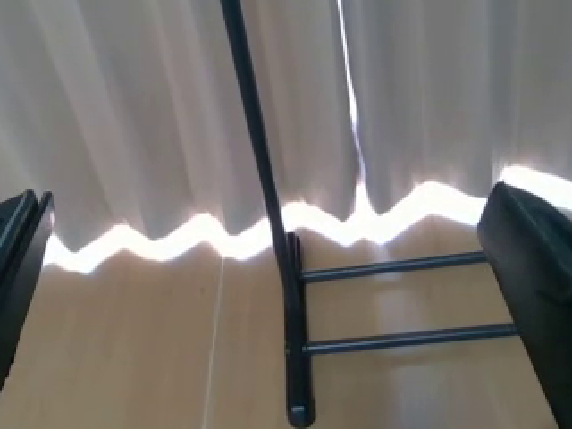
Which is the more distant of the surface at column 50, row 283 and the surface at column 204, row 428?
The surface at column 50, row 283

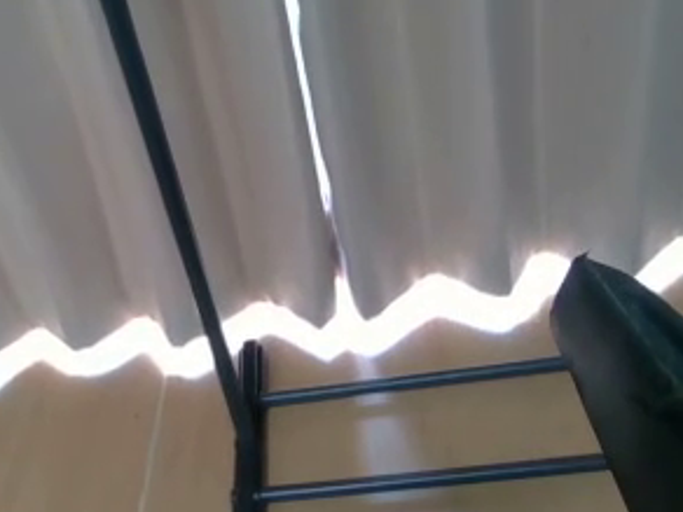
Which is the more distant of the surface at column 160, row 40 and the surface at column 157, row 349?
The surface at column 157, row 349

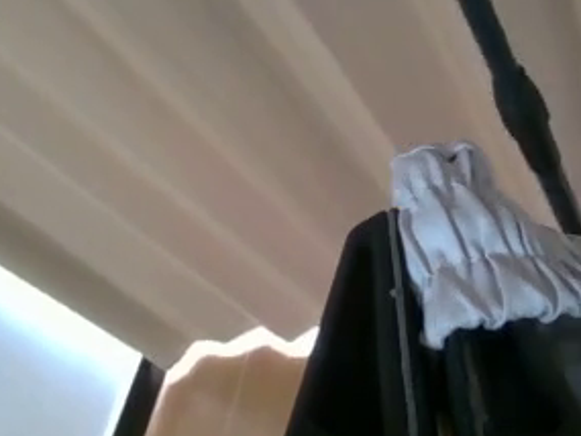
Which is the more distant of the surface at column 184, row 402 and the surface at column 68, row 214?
The surface at column 184, row 402

